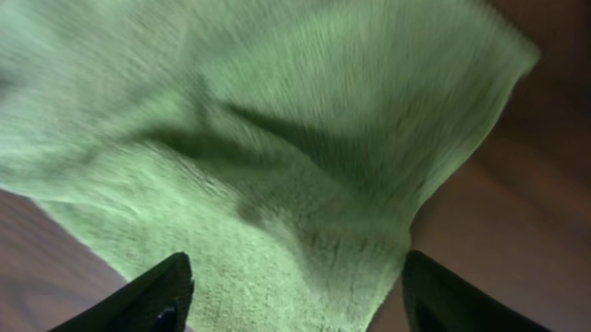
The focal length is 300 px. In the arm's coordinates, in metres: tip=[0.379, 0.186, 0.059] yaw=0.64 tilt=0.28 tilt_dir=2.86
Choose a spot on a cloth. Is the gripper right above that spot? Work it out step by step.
Cloth: pixel (236, 132)
Spot straight below the gripper: (313, 208)
Gap right in the picture: about -0.041 m
Gap up in the picture: about 0.038 m
Picture right, in the arm's axes = (cos(yaw), sin(yaw)) = (cos(0.64), sin(0.64)) = (0.802, 0.597)
Picture up, in the arm's axes = (-sin(yaw), cos(yaw)) = (-0.597, 0.802)
Move = gap right * picture right + gap up * picture up = -0.041 * (0.802, 0.597) + 0.038 * (-0.597, 0.802) = (-0.056, 0.006) m
New position = tip + move = (0.379, 0.186) + (-0.056, 0.006) = (0.323, 0.192) m
Length of the move = sqrt((-0.056)^2 + 0.006^2) = 0.056 m
Lined up (within 0.02 m)? 0.056 >= 0.02, so no
